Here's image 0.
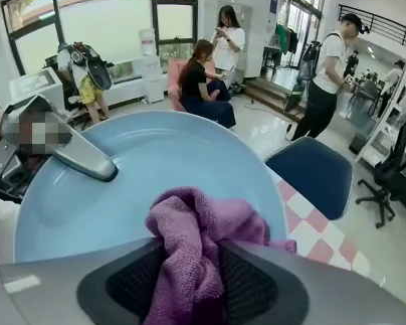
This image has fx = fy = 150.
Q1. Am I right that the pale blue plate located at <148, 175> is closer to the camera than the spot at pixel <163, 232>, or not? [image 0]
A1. no

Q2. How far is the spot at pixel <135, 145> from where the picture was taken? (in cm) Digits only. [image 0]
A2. 17.3

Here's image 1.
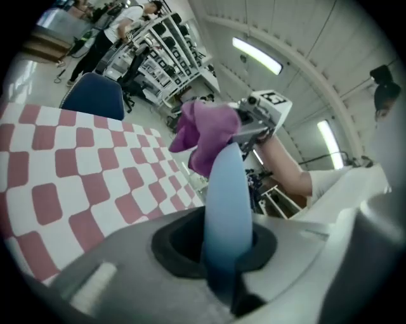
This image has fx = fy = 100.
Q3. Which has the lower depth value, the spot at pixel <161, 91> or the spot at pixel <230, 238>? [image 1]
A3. spot at pixel <230, 238>

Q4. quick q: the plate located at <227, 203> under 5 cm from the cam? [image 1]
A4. no

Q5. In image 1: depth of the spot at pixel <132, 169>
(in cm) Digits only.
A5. 32.2

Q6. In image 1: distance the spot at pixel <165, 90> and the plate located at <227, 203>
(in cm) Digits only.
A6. 398.9

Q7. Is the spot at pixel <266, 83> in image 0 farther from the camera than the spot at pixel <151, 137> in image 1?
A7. yes

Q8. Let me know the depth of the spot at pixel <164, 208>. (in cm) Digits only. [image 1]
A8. 35.9

